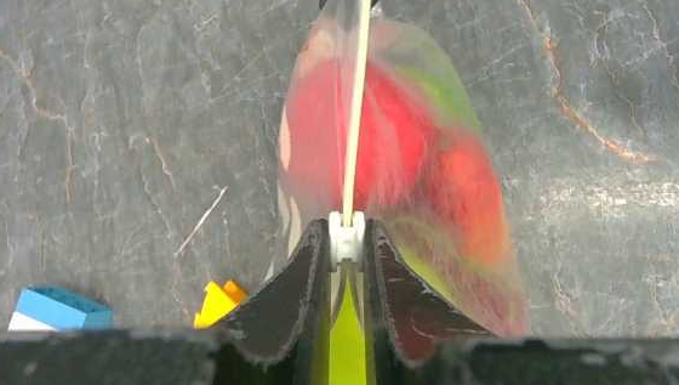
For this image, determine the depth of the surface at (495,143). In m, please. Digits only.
0.372
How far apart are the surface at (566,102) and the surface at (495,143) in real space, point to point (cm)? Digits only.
5.7
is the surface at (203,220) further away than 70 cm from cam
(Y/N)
N
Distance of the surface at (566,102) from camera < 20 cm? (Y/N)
N
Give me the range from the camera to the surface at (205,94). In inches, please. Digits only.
17.3
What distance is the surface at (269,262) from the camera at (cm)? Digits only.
40.3
